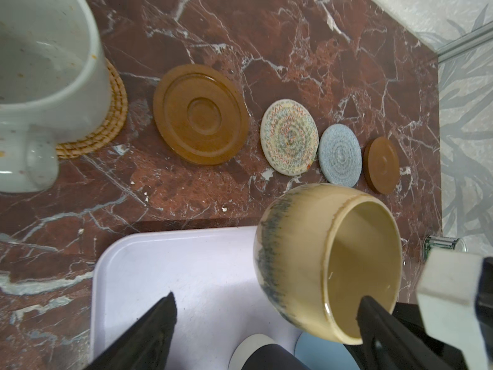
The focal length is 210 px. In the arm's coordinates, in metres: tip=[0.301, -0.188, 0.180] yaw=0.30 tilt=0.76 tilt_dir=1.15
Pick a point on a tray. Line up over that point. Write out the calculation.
Tray: at (177, 261)
Where the gripper would land: (187, 247)
Gap right in the picture ≈ -0.010 m
Gap up in the picture ≈ -0.014 m
Picture right, in the arm's axes = (cos(yaw), sin(yaw)) = (cos(0.30), sin(0.30)) = (0.955, 0.296)
Picture up, in the arm's axes = (-sin(yaw), cos(yaw)) = (-0.296, 0.955)
Move = gap right × picture right + gap up × picture up = -0.010 × (0.955, 0.296) + (-0.014) × (-0.296, 0.955) = (-0.005, -0.016) m
Goal = tip + move = (0.301, -0.188) + (-0.005, -0.016) = (0.296, -0.204) m
Distance to move = √((-0.005)² + (-0.016)²) = 0.017 m
Lined up before moving (within 0.02 m)? 0.017 < 0.02, so yes
